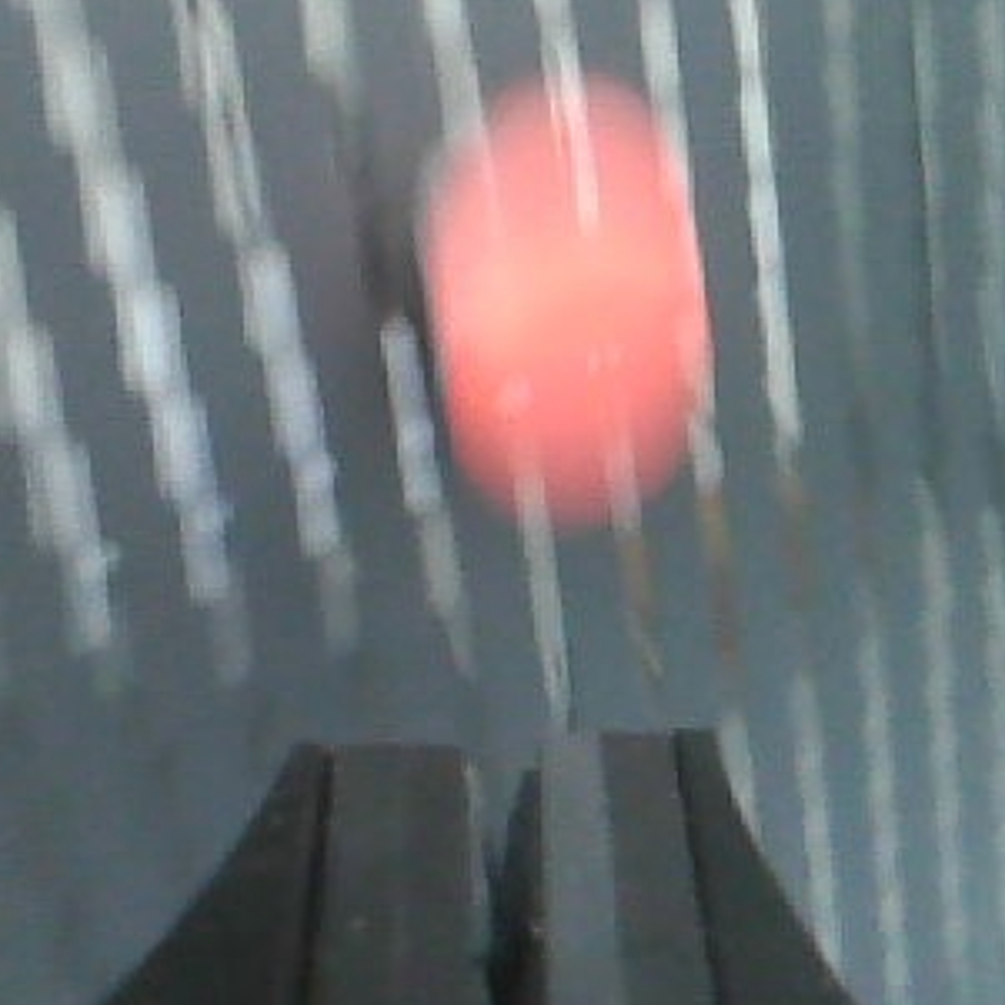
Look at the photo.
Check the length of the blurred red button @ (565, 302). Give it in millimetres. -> Around 66 millimetres.
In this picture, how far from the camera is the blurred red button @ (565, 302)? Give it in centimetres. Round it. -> Around 20 centimetres.
